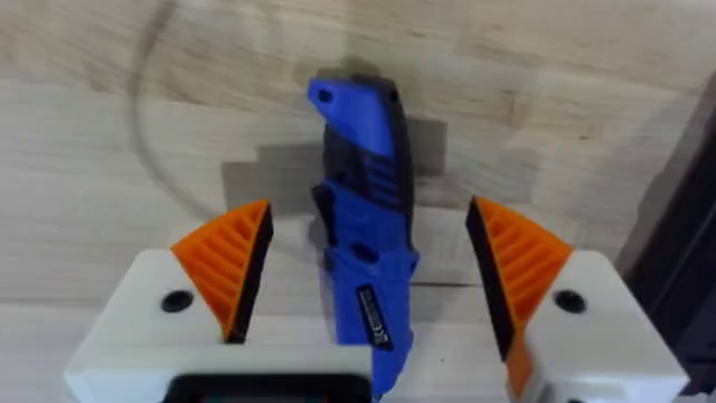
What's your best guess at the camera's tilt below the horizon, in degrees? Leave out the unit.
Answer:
64
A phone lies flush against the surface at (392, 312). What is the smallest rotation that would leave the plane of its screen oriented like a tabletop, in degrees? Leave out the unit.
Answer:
22
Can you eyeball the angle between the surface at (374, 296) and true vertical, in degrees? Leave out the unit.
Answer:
84
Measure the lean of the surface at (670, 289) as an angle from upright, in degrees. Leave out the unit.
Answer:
4
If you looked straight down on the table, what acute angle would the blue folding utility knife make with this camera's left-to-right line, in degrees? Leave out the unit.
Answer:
84
